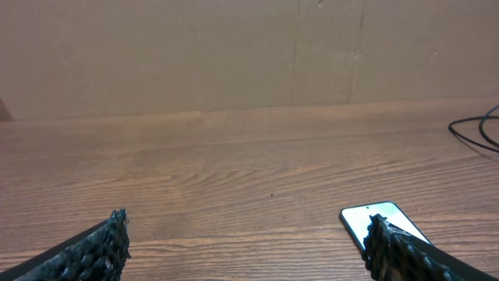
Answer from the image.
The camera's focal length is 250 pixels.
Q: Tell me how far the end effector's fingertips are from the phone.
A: That's about 25.6 cm.
